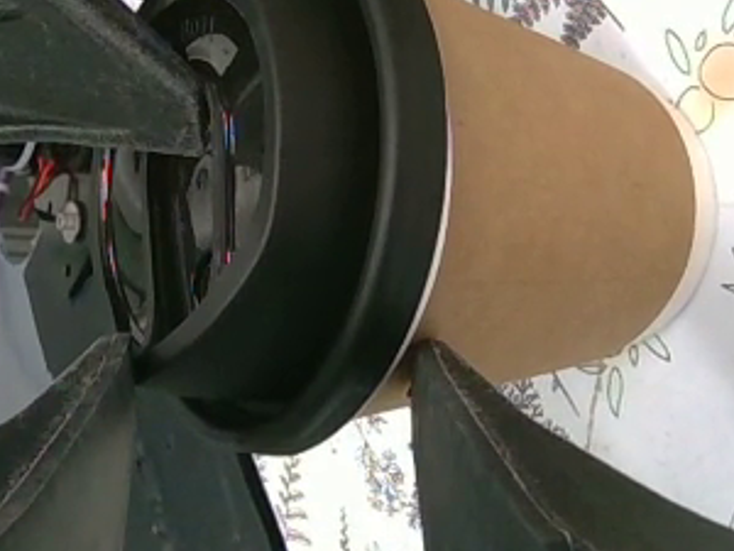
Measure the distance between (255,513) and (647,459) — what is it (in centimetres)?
15.7

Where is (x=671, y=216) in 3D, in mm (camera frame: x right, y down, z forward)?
(58, -11, 189)

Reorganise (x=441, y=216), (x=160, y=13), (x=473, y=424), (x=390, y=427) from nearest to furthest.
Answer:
(x=473, y=424), (x=441, y=216), (x=160, y=13), (x=390, y=427)

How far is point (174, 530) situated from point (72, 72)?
10.05 inches

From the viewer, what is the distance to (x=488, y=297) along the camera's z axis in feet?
0.49

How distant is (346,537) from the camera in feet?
0.94

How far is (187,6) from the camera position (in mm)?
150

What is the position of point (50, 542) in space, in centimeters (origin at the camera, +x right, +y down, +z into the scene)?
(-3.0, 2.5, 9.0)

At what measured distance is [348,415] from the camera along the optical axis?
0.14 meters

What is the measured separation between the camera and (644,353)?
0.21 meters

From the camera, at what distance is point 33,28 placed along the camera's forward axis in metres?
0.14

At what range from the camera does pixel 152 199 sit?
0.519 feet

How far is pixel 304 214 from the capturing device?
0.13 meters

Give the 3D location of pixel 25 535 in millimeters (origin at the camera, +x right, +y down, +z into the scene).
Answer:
(-29, 22, 82)

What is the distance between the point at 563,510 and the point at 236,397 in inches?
2.85

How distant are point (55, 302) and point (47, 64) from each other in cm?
33.3

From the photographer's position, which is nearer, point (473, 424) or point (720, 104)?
point (473, 424)

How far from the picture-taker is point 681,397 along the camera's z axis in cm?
20.4

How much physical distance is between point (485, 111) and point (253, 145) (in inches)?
1.39

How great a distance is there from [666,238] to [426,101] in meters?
0.08

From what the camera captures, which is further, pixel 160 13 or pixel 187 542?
pixel 187 542

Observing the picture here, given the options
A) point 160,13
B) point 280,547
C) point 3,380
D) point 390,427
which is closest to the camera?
point 160,13
